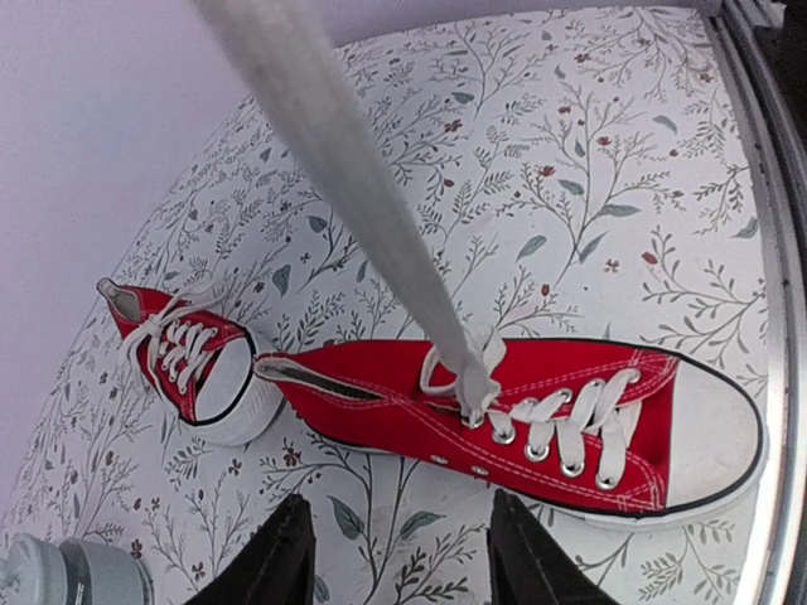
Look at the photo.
From the gripper, is the red shoe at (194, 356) toward the left or right edge of the image?
Left.

To get to the small jar, what vertical direction in the photo does the red shoe need to move in?
Down.

Relative to the gripper, is the small jar on the right or the left in this photo?
Left.

